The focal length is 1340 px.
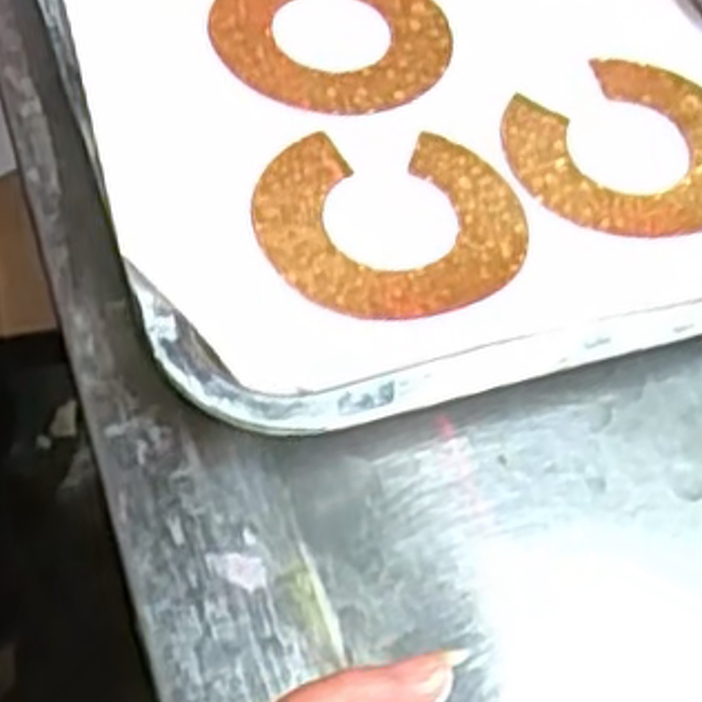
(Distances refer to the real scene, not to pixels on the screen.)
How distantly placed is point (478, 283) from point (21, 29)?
0.174 meters

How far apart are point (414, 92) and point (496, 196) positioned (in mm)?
53

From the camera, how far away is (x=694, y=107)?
45.5cm

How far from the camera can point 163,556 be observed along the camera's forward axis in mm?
335

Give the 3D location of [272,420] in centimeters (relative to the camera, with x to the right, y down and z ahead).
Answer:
(-2.0, 1.7, 34.4)

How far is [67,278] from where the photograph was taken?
0.380 meters

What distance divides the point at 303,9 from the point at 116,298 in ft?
0.499

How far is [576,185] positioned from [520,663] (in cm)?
16.4

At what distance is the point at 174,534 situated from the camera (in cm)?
33.9

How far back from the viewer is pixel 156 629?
1.064 ft

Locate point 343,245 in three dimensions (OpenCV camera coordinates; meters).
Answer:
(-0.002, -0.032, 0.403)

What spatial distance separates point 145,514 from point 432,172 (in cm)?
15.1

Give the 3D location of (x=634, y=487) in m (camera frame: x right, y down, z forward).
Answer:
(0.077, 0.037, 0.367)

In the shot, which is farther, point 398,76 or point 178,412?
point 398,76

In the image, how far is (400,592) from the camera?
341mm

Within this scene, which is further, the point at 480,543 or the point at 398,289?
the point at 398,289

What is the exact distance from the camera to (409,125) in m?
0.439

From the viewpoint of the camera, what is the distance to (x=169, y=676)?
1.038ft

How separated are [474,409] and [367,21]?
0.169m

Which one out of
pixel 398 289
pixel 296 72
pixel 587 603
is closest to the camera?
pixel 587 603

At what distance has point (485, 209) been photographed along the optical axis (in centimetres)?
41.9

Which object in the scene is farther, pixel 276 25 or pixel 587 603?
pixel 276 25

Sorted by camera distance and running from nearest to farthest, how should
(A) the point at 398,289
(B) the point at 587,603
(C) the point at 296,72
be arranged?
(B) the point at 587,603, (A) the point at 398,289, (C) the point at 296,72
